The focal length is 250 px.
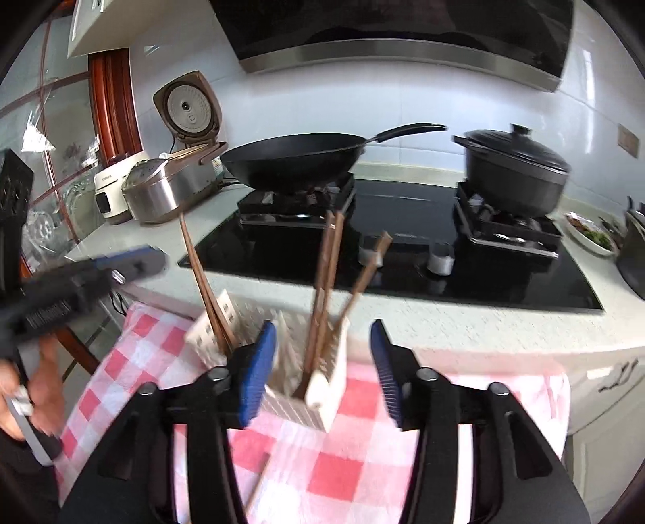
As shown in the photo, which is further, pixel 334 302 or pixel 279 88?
pixel 279 88

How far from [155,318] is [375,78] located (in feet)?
2.749

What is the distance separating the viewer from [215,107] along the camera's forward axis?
617mm

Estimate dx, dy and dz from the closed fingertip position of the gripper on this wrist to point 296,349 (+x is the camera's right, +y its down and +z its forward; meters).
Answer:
(-0.034, 0.061, 0.153)

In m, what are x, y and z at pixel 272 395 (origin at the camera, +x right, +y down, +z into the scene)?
(-0.049, 0.123, 0.211)

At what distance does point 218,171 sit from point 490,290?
0.782 m

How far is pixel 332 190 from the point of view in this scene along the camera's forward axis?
482 millimetres

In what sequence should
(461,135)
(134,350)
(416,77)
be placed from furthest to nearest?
(461,135), (416,77), (134,350)

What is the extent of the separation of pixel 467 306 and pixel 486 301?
33 mm

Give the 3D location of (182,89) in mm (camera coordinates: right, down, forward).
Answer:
(-464, -579, 555)

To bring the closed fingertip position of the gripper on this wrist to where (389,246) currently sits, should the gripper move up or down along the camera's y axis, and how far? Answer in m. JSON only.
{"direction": "up", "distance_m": 0.071}

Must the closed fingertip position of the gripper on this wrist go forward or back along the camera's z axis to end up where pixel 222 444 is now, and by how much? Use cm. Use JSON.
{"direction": "back", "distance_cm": 7.7}

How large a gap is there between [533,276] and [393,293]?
0.867ft

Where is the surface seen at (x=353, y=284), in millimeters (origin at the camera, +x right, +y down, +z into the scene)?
(41, 24, 340)

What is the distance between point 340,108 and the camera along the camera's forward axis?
0.638 m

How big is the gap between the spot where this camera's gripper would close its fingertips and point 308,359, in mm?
112

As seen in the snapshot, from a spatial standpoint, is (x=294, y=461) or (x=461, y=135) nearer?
(x=294, y=461)

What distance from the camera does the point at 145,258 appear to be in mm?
131

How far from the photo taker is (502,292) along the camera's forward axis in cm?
29.4

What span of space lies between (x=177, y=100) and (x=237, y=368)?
0.918 meters

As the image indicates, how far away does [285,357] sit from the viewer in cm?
27.3

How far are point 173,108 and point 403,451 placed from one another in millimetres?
1080

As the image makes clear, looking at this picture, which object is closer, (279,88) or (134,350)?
(134,350)

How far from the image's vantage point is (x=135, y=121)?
0.789 metres

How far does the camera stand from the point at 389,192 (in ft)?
1.948

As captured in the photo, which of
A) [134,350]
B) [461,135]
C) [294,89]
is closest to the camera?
[134,350]

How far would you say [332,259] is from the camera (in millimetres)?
205
